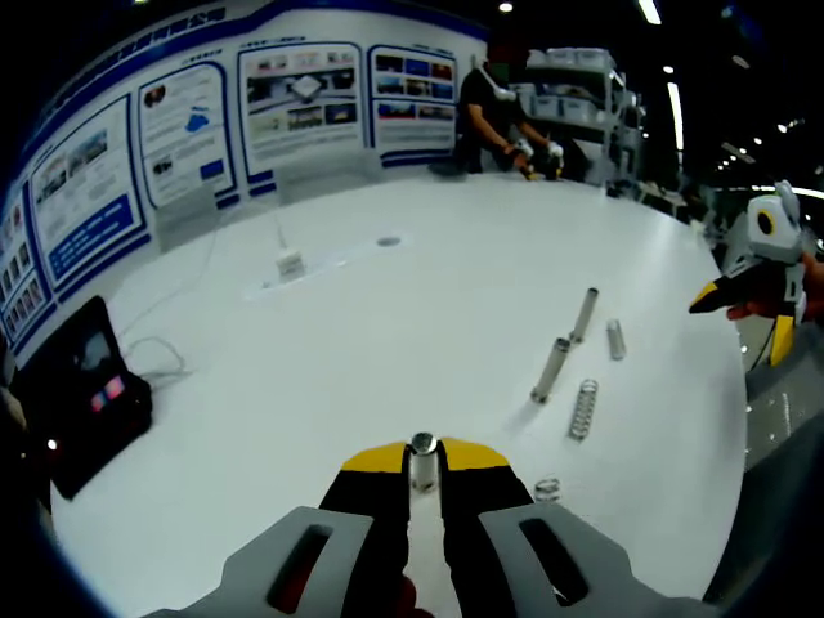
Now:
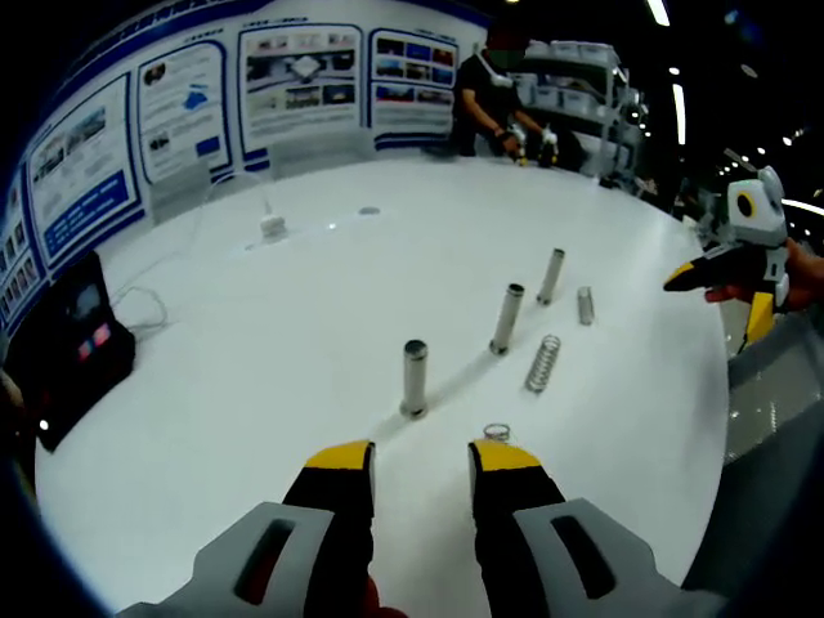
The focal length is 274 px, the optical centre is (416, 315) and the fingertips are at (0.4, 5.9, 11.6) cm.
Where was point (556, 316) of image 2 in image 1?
[590, 354]
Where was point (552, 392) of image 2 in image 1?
[593, 435]
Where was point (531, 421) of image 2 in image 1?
[576, 470]
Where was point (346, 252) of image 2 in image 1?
[371, 291]
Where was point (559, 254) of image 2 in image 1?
[593, 293]
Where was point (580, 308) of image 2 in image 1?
[610, 342]
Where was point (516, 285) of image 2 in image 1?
[562, 339]
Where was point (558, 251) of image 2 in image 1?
[591, 290]
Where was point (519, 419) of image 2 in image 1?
[565, 469]
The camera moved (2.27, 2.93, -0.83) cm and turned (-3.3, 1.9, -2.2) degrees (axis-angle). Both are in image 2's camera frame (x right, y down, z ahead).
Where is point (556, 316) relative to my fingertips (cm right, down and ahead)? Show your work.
In image 1: (590, 354)
Lens distortion: too large to triangulate
Depth ≈ 24.0 cm
Right of the camera ≈ 13.6 cm
Down from the camera ≈ 0.0 cm
Offset = (right, down, depth) − fingertips = (13.6, 0.0, 24.0) − (0.4, 5.9, 11.6) = (13.2, -5.9, 12.4) cm
Would closing now pinch that exact spot? no
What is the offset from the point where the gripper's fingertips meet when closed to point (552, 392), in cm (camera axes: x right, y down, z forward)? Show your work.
In image 1: (593, 435)
Lens distortion: too large to triangulate
Depth ≈ 17.4 cm
Right of the camera ≈ 9.8 cm
Down from the camera ≈ 5.5 cm
Offset = (right, down, depth) − fingertips = (9.8, 5.5, 17.4) − (0.4, 5.9, 11.6) = (9.4, -0.4, 5.8) cm
Would closing now pinch that exact spot? no
